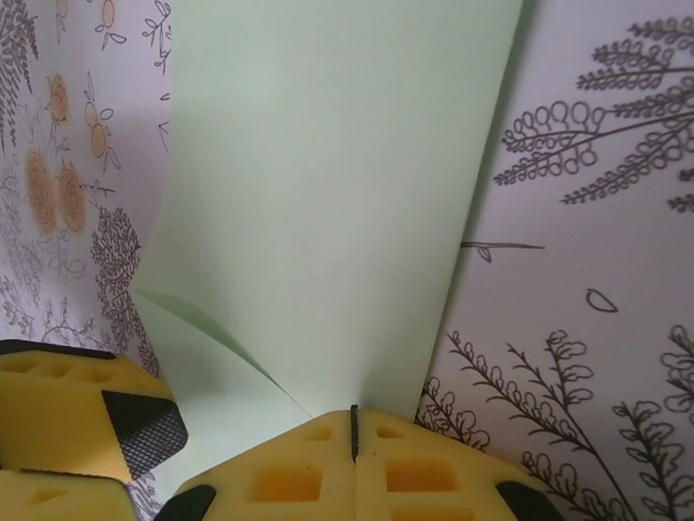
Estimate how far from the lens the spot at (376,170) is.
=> Its depth is about 8.1cm.
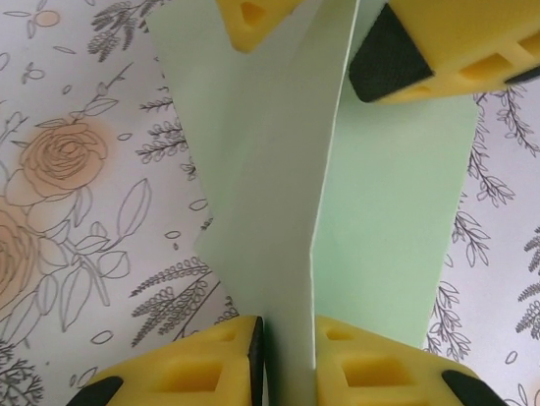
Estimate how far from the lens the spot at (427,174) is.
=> Its depth is about 13.9cm.
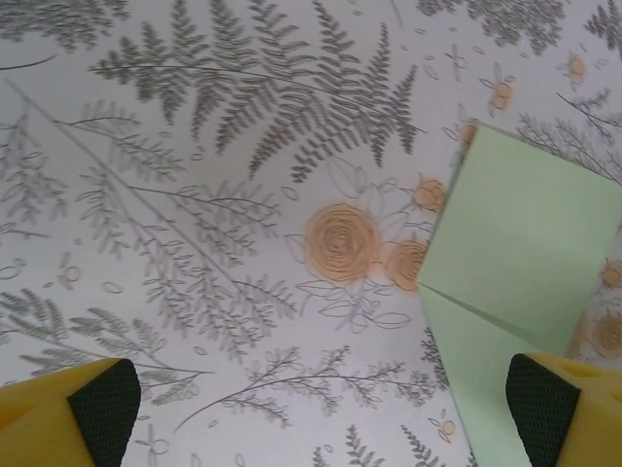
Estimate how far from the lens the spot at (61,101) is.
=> Its depth is about 16.1cm.
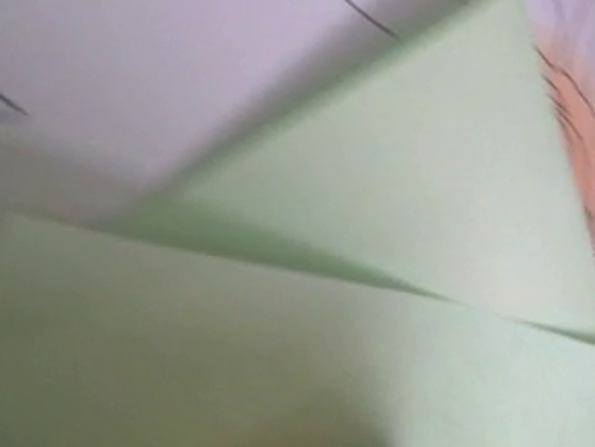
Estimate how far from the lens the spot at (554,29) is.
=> Its depth is about 10.0cm.
